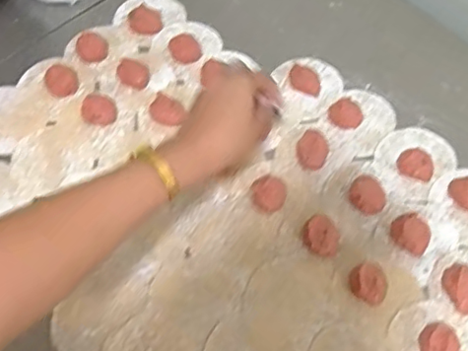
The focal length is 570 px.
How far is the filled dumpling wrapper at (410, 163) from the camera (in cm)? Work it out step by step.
Endpoints: (441, 136), (387, 193)
Physical span ≈ 8.1 cm
Span in pixels = √((441 - 387)² + (193 - 136)²) = 79 px
Distance from the camera = focal length × physical span / span in pixels = 570 × 8.1 / 79 = 58.4 cm
